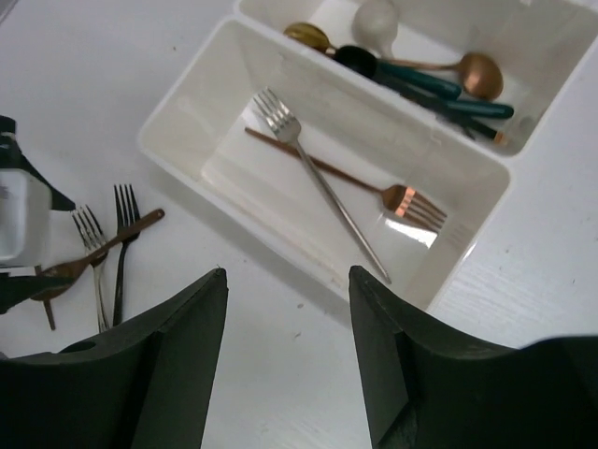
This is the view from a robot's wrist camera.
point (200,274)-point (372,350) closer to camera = point (372,350)
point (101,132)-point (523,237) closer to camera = point (523,237)
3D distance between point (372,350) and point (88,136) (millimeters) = 438
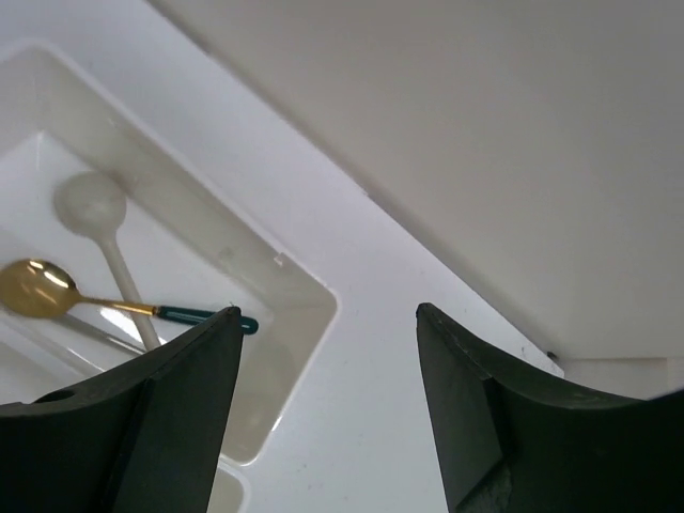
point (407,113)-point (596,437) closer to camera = point (596,437)
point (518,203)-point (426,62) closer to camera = point (426,62)
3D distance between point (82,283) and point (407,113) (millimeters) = 307
